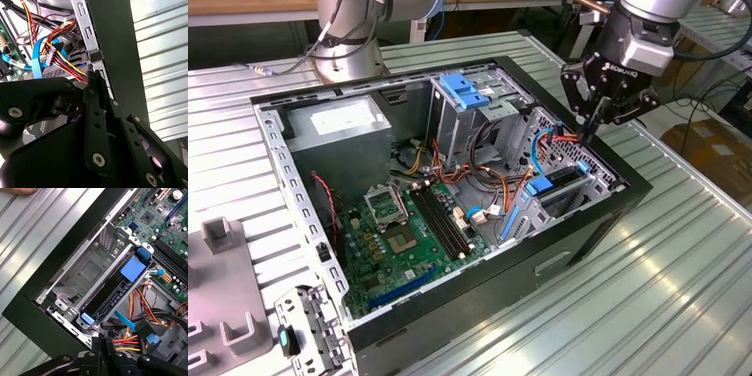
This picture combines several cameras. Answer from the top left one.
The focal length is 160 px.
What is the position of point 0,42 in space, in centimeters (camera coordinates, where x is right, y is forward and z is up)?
(-17.4, 27.9, 9.7)

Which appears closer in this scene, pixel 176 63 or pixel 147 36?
pixel 147 36

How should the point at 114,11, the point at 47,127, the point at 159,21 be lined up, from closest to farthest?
1. the point at 114,11
2. the point at 47,127
3. the point at 159,21

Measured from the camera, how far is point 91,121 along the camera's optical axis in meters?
0.085

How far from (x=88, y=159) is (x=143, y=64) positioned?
0.338 meters

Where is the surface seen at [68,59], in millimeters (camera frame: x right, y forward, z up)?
(-42, 254, 55)

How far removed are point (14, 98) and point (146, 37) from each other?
321 millimetres

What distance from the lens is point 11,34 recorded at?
0.290 m

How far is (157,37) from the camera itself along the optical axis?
336 mm

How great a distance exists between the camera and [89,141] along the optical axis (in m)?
0.071

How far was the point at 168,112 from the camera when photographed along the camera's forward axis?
0.449 m

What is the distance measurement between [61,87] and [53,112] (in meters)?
0.018

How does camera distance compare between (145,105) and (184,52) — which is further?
(184,52)

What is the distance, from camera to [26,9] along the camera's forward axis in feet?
0.725

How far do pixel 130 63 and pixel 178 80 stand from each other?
0.925 ft

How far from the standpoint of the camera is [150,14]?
0.309 m

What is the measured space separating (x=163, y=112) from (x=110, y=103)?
1.189 ft

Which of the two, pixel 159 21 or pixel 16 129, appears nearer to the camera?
pixel 16 129

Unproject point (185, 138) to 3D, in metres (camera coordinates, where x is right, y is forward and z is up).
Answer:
(0.349, 0.626, -0.170)

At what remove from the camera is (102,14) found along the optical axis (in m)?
0.142

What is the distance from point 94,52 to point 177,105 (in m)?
0.358

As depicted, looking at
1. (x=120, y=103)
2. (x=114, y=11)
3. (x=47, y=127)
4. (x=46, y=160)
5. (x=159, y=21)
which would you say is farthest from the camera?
(x=159, y=21)

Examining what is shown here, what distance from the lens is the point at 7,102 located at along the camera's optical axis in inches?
2.77
